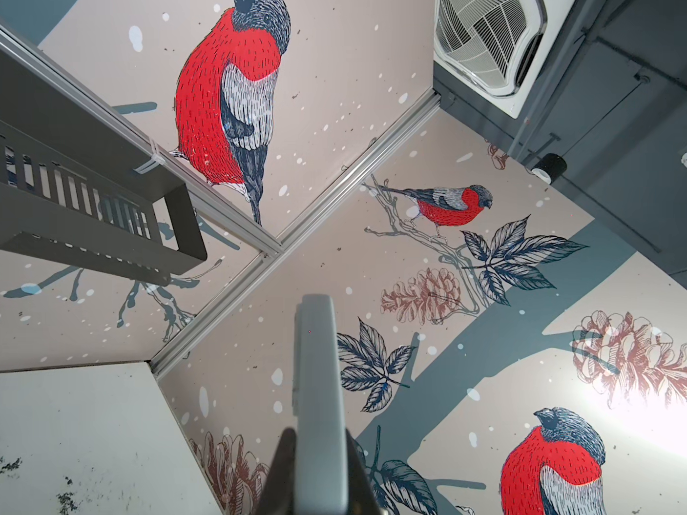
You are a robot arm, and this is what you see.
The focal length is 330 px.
The camera is separated from the surface at <326, 413> by 7.7 cm.
In this image, the surface at <303, 216> is behind the surface at <12, 217> by roughly 61.3 cm.
Relative to the camera, the surface at <570, 12> sits at a depth of 174.8 cm.
Seen from the camera, the surface at <655, 59> lies at a depth of 238.2 cm.
The z-distance from the camera to the surface at <452, 149> is 79.8 cm.
The surface at <421, 486> sits 66.1 cm from the camera.
